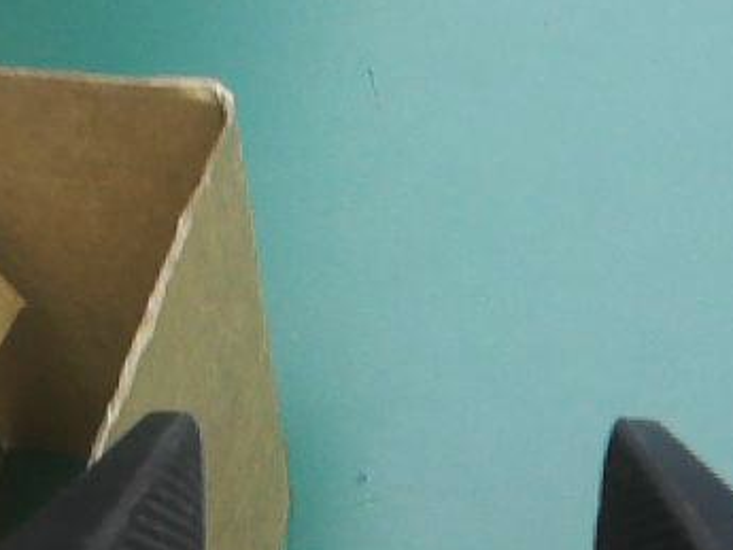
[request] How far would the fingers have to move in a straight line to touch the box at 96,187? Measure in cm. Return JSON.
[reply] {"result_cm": 15.3}
